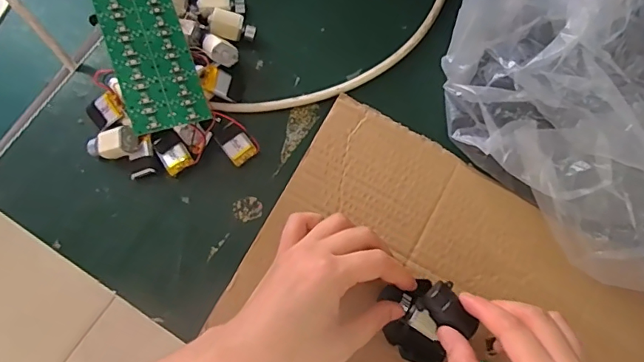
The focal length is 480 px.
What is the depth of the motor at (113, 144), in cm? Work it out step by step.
Endpoints: (88, 151), (138, 137)
Real size ≈ 3.9 cm
Size in the image = sqrt((138 - 88)^2 + (151 - 137)^2) = 52 px
Depth = focal length * real size / size in the image = 480 * 3.9 / 52 = 36.0 cm
